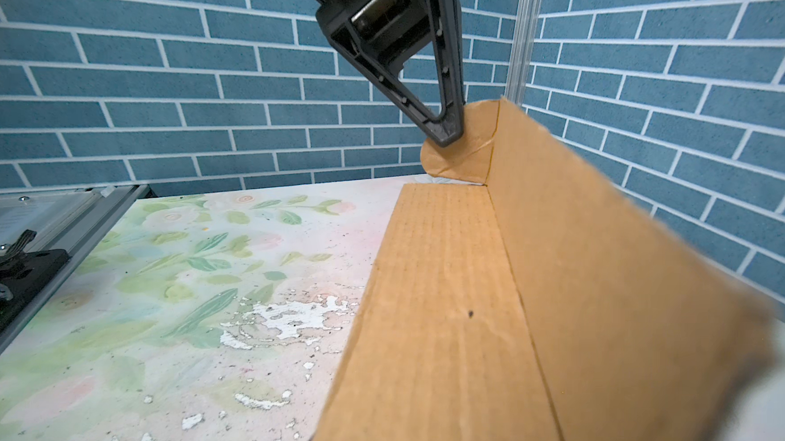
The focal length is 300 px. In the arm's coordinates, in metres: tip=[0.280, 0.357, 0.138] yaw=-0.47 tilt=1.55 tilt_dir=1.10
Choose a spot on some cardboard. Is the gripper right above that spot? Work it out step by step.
Cardboard: at (520, 402)
Where the gripper would land: (428, 404)
Error right in the picture ≈ 0.017 m
Error up in the picture ≈ -0.020 m
Picture right, in the arm's axes = (cos(yaw), sin(yaw)) = (cos(-0.47), sin(-0.47)) = (0.892, -0.453)
Picture up, in the arm's axes = (-sin(yaw), cos(yaw)) = (0.453, 0.892)
Move = error right × picture right + error up × picture up = 0.017 × (0.892, -0.453) + (-0.020) × (0.453, 0.892) = (0.006, -0.026) m
Target = tip + move = (0.280, 0.357) + (0.006, -0.026) = (0.286, 0.331) m
Distance to move = √(0.006² + (-0.026)²) = 0.027 m
Lined up (within 0.02 m)? 0.027 ≥ 0.02, so no
